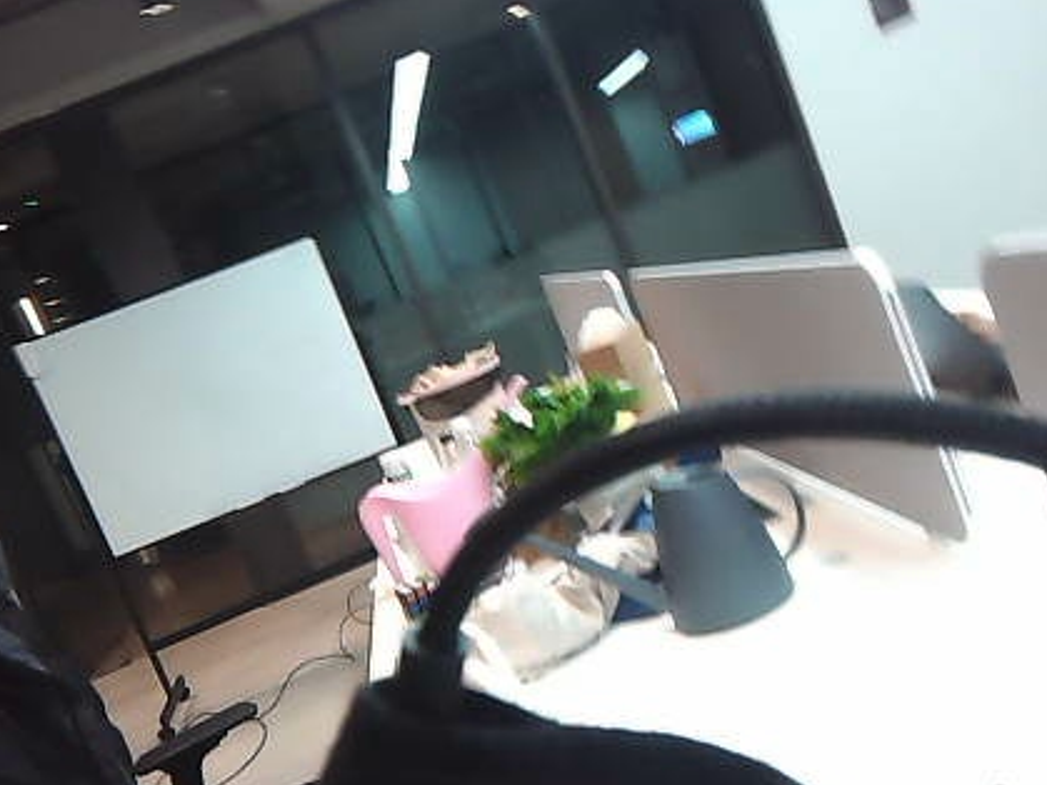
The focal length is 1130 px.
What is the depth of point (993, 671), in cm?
99.1
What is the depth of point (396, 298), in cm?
561.4
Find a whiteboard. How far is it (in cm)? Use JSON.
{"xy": [208, 398], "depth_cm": 446.9}
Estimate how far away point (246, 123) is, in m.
5.481
